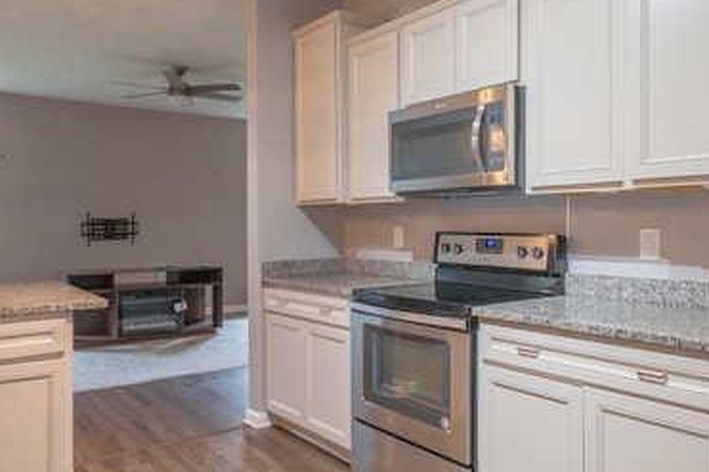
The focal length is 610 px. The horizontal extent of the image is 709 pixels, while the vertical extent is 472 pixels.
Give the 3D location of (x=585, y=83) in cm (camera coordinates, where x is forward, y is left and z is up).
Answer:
(233, -88, 58)

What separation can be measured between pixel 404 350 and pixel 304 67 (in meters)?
1.92

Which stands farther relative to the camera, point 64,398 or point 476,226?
point 476,226

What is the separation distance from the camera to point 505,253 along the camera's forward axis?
9.41ft

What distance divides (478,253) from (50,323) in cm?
192

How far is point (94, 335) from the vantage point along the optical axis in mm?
6263

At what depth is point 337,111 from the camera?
3.49m

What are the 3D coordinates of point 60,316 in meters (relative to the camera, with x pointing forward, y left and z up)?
(2.47, 1.19, -0.32)

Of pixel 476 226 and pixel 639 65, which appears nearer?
pixel 639 65

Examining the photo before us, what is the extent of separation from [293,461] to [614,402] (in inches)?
72.7

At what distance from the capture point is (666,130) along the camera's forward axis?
6.64 feet

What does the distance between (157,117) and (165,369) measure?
3.80 m

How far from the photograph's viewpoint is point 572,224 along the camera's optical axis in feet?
8.88

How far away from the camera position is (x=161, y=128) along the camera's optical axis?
7.81 meters

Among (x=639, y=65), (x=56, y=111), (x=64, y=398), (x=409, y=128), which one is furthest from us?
(x=56, y=111)

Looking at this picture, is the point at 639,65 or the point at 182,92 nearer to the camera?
the point at 639,65

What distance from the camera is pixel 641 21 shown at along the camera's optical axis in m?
2.07

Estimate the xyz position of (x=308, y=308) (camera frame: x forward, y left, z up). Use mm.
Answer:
(3298, 247, -388)

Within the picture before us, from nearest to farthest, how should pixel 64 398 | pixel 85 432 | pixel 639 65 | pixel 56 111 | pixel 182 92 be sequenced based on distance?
1. pixel 639 65
2. pixel 64 398
3. pixel 85 432
4. pixel 182 92
5. pixel 56 111

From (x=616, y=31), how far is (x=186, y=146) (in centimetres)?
662

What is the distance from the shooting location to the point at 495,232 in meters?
3.06

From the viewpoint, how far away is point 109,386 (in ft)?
15.4

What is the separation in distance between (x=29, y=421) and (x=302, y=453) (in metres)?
1.41
